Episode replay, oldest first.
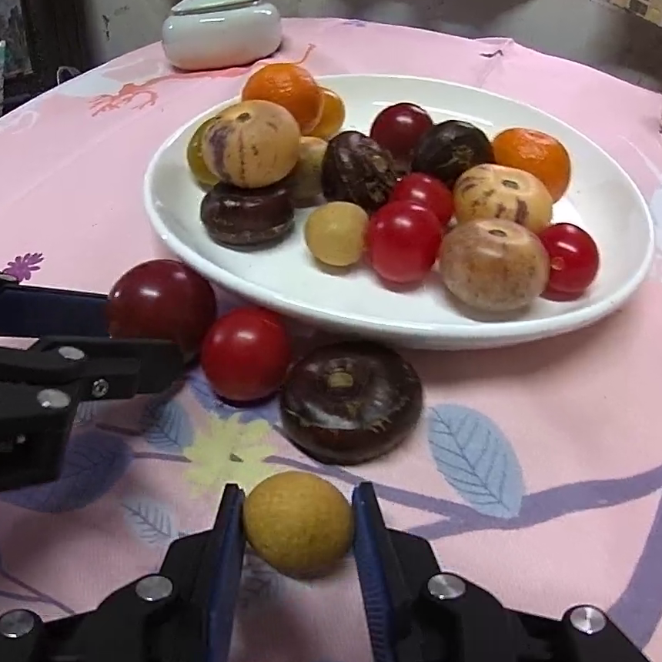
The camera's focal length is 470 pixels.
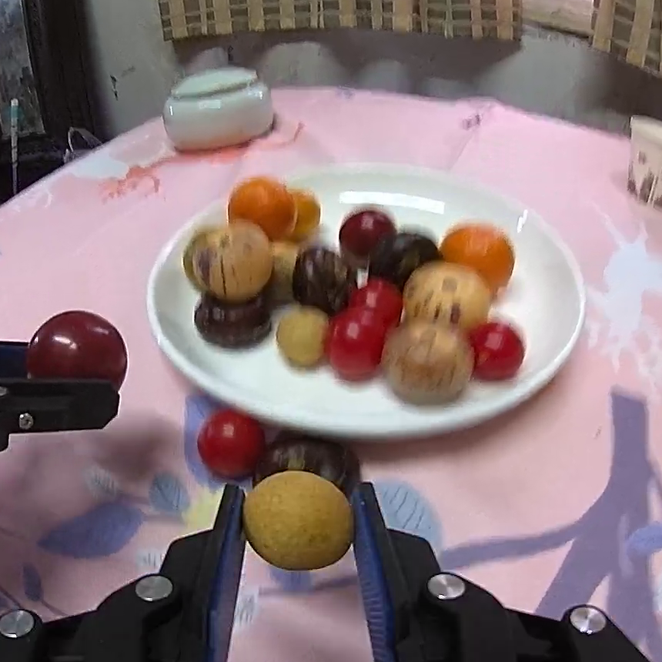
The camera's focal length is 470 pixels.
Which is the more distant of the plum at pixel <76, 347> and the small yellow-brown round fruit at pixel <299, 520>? plum
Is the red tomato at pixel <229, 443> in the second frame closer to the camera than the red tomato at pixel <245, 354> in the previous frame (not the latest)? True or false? false
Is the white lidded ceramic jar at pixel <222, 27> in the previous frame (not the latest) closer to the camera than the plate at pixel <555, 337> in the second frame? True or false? false
